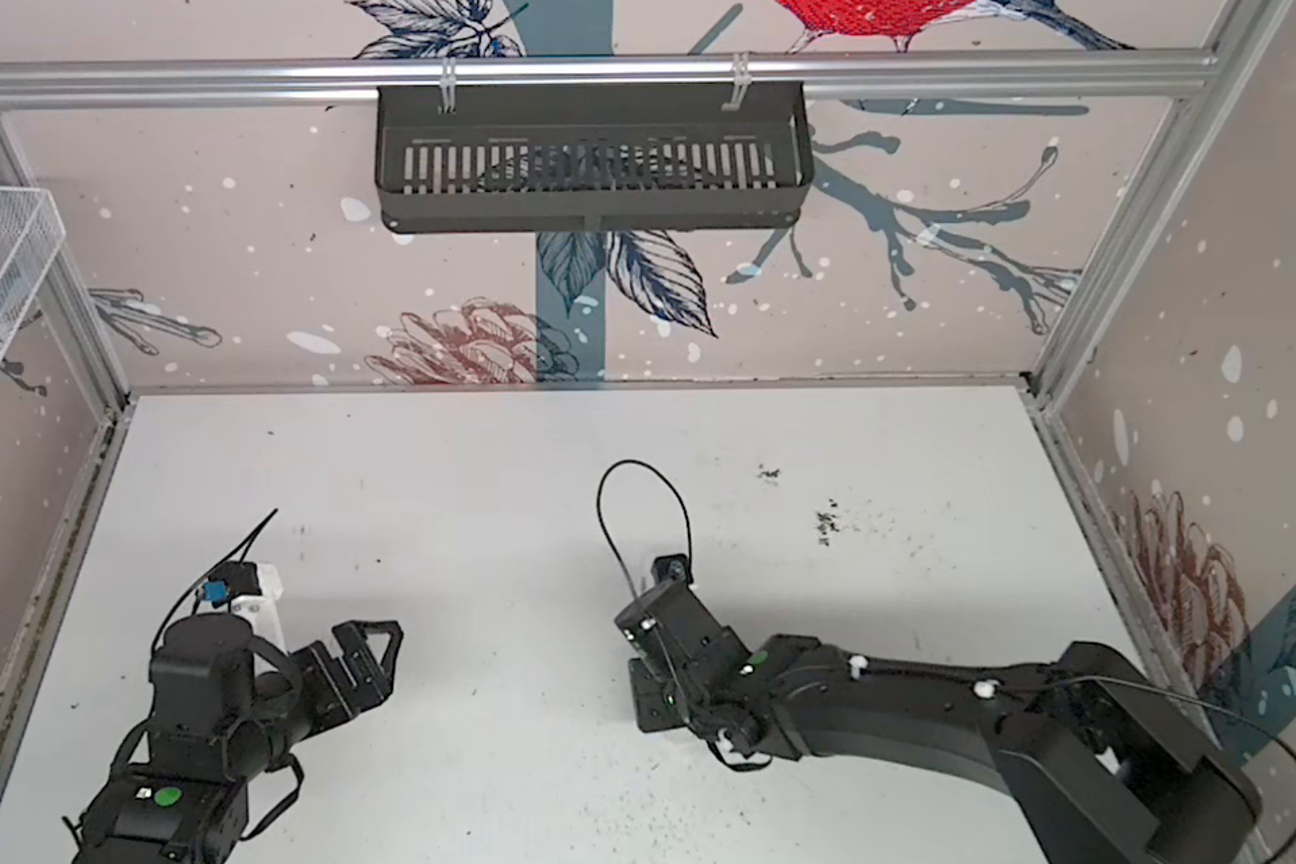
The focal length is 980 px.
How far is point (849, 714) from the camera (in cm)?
61.1
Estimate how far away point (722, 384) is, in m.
1.289
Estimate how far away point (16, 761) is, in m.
0.942
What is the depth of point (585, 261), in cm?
117.1
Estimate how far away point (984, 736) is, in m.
0.517
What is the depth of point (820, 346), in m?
1.246
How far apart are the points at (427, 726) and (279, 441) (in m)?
0.444
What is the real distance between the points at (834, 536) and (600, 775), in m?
0.391
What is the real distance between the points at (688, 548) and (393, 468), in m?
0.451
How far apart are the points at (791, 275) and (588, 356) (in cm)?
26.9
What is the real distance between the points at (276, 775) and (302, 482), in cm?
49.7
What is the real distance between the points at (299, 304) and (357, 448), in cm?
18.9
